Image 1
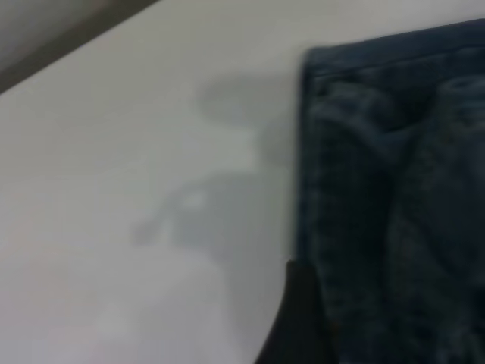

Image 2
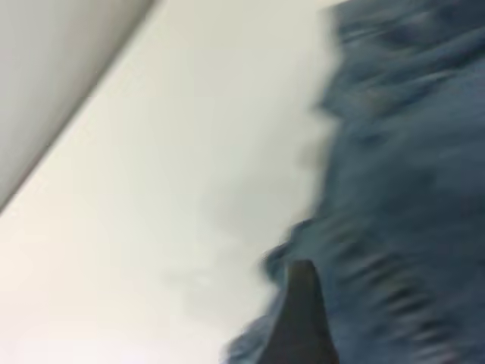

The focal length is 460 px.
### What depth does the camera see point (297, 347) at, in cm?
It's roughly 8.5 cm from the lens.

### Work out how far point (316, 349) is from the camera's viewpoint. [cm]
About 8.5 cm.

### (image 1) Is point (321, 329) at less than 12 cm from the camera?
Yes

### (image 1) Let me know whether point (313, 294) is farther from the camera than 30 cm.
No

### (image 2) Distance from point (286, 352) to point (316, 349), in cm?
They're about 0.6 cm apart.

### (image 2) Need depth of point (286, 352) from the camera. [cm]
Somewhere near 8.3 cm.

